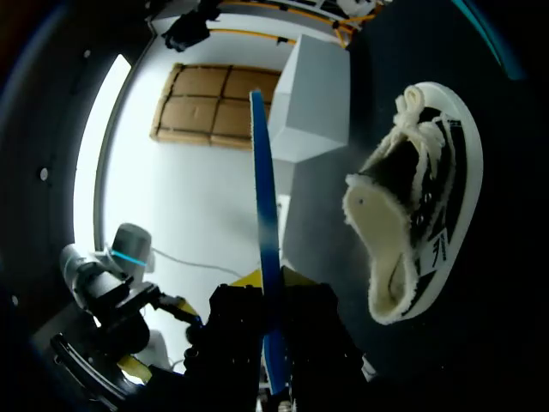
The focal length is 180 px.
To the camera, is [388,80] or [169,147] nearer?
[388,80]

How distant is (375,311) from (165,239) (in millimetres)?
1653

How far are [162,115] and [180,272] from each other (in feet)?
4.647

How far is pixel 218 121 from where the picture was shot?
4.355 feet

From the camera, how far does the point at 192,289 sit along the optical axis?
145.3 centimetres

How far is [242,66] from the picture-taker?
132.6cm

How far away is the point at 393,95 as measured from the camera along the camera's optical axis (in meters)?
0.211

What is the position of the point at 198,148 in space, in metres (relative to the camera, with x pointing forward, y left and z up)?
(1.417, 0.655, 0.474)

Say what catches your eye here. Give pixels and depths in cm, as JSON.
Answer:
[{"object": "black-and-white shoe", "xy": [420, 215], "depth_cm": 9.3}, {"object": "insole", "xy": [264, 215], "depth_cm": 8.2}]

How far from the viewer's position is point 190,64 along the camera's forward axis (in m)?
1.237

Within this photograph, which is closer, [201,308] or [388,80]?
[388,80]

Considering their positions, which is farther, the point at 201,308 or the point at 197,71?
the point at 201,308

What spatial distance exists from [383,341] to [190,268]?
1633mm

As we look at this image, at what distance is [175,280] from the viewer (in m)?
1.407

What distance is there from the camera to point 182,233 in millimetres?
1423

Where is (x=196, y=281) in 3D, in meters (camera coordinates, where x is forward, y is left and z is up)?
(1.462, 0.730, -0.719)

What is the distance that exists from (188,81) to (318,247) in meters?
1.719

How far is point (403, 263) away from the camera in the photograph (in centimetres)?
15.1
